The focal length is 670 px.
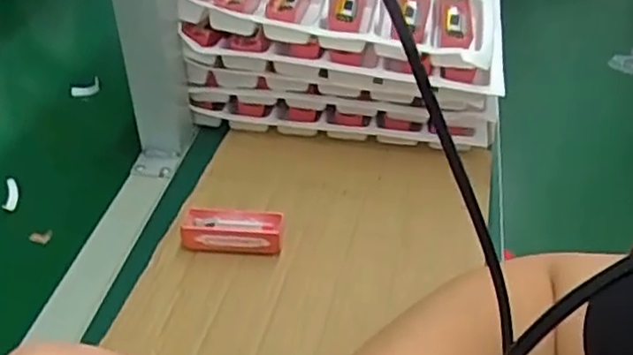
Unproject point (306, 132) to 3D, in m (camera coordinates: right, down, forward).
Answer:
(-0.010, -0.044, 0.655)

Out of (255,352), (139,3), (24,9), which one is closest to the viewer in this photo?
(255,352)

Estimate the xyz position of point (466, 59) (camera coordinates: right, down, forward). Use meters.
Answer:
(0.126, -0.099, 0.567)

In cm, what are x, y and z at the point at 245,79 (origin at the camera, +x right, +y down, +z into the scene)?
(-6.7, -9.1, 63.1)

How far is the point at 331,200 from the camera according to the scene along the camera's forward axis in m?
0.610

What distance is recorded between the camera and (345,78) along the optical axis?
59.7 cm

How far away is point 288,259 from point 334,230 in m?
0.059

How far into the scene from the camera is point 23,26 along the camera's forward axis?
1134 mm

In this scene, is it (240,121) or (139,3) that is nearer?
(139,3)

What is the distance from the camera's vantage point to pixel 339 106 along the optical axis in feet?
2.096

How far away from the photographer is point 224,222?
54.3 cm

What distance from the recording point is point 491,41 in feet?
1.893

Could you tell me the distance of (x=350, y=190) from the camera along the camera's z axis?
61.7cm

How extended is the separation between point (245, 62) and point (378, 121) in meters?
0.136

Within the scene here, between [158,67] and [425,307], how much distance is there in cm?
36.1

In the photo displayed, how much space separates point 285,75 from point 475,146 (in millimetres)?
189

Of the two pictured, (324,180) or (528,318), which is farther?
(324,180)

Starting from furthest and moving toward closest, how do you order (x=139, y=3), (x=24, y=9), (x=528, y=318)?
(x=24, y=9), (x=139, y=3), (x=528, y=318)

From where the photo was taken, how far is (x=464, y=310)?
1.176 feet

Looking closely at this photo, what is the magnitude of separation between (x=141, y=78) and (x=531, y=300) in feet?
1.290

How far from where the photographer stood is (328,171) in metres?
0.631

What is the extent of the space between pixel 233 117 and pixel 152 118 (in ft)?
0.255
